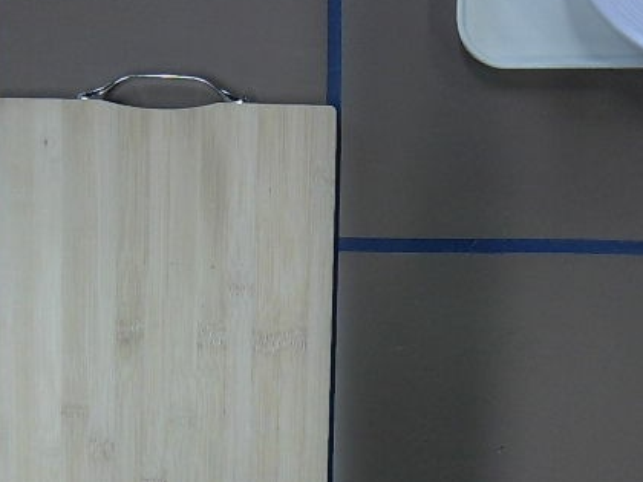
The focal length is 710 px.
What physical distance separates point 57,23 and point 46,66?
30 millimetres

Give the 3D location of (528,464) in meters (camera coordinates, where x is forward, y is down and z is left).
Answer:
(0.508, 0.162, -0.150)

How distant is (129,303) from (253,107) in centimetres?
16.1

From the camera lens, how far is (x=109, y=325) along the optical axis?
496 millimetres

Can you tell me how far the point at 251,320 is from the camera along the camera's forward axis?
496 millimetres

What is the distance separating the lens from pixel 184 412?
0.498 meters

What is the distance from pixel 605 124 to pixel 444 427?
0.241 meters

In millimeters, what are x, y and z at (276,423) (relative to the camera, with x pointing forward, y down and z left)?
(499, 130, 32)

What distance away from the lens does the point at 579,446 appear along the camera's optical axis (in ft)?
1.664

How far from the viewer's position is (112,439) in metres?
0.500

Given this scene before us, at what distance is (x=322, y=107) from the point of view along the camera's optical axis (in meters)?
0.492

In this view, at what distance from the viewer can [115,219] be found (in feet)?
1.620

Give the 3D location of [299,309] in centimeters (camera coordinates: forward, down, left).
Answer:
(49.7, 4.9, 1.6)

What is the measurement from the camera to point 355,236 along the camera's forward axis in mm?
504

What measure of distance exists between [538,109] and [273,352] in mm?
251

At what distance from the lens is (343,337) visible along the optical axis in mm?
506

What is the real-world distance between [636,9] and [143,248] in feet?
1.220

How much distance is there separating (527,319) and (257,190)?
0.692ft
